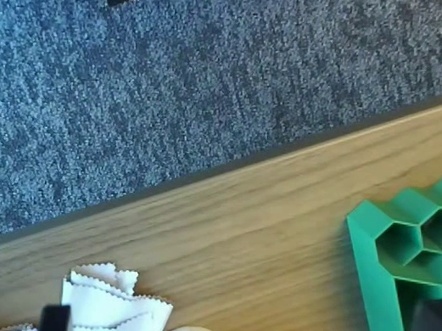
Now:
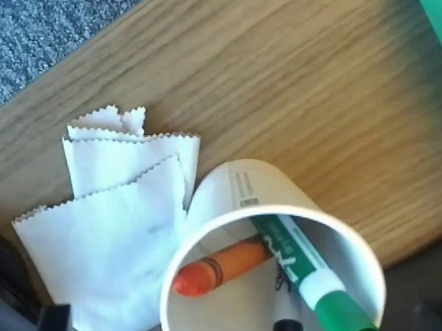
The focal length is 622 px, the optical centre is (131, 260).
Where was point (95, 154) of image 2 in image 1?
[88, 298]
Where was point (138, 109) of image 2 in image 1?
[132, 272]
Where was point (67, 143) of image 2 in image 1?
[67, 284]
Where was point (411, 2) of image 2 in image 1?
[348, 251]
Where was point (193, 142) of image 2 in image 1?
[168, 308]
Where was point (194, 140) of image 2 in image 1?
[169, 307]
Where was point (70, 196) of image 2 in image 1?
hidden
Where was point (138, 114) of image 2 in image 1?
[131, 276]
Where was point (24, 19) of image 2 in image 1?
out of view
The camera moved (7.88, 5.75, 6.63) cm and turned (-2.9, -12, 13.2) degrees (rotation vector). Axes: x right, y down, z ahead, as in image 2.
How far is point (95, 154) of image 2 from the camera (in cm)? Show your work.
Match in image 1: (88, 298)
Lens distortion: small
Corrected for the turn = (88, 298) rotated by (2.9, 12, -13.2) degrees = (224, 261)
Disparity in x = 224 - 95 = 129 px
Pixels from centre = 224 - 131 = 93 px
Depth = (focal length × move right - pixels from centre × move ahead) / disparity = (622 × 7.88 - 93 × 6.63) / 129 = (4901.36 - 616.59) / 129 = 4284.77 / 129 = 33.2 cm
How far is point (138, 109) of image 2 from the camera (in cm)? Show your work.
Match in image 1: (132, 272)
Lens distortion: small
Corrected for the turn = (132, 272) rotated by (2.9, 12, -13.2) degrees = (262, 225)
Disparity in x = 262 - 138 = 124 px
Pixels from centre = 262 - 131 = 131 px
Depth = (focal length × move right - pixels from centre × move ahead) / disparity = (622 × 7.88 - 131 × 6.63) / 124 = (4901.36 - 868.53) / 124 = 4032.83 / 124 = 32.5 cm
